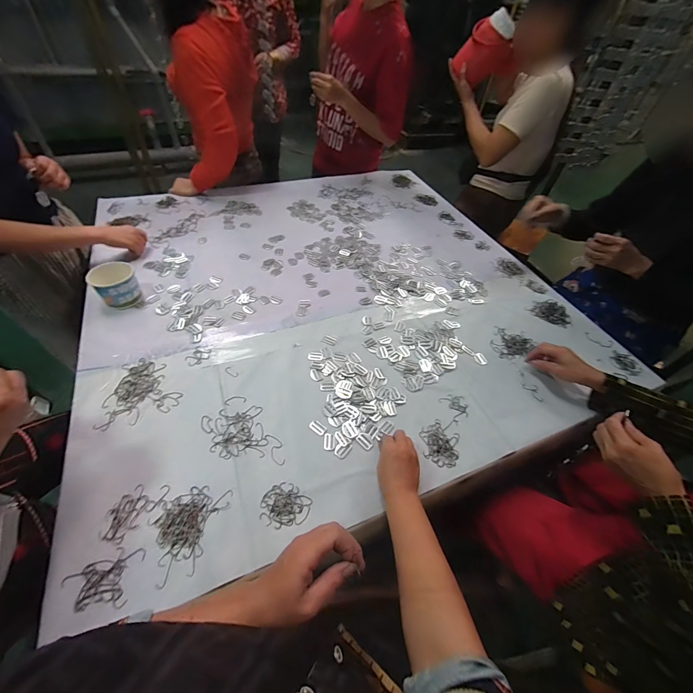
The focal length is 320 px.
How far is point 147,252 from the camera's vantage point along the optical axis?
0.933m

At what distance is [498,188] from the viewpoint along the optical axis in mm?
1328

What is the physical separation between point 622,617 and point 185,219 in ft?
4.704

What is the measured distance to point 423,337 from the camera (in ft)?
2.577

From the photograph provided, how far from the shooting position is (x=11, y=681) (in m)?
0.185

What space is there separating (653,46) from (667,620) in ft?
6.181

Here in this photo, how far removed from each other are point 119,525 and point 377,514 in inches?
15.50

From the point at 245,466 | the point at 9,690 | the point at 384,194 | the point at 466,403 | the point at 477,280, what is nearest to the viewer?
the point at 9,690

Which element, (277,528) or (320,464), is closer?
(277,528)

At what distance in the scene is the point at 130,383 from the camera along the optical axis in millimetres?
644

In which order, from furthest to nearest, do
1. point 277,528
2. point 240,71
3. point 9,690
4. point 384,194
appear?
point 384,194
point 240,71
point 277,528
point 9,690

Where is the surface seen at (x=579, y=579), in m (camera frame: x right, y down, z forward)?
(0.406, 0.407, 0.558)

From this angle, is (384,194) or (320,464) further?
(384,194)

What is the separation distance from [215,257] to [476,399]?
0.809 m

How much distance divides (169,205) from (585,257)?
4.385 ft

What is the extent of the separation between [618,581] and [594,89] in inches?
77.13

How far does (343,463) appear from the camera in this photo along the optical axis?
0.573 metres

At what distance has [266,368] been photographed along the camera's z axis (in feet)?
2.274

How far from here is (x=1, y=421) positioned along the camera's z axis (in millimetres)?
379

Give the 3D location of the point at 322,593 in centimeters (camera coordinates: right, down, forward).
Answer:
(-2.4, 24.6, 31.9)

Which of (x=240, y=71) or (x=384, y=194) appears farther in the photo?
(x=384, y=194)

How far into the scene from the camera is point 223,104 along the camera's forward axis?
3.216 ft

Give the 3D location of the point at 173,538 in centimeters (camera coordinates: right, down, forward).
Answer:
(-26.0, 28.7, 47.9)
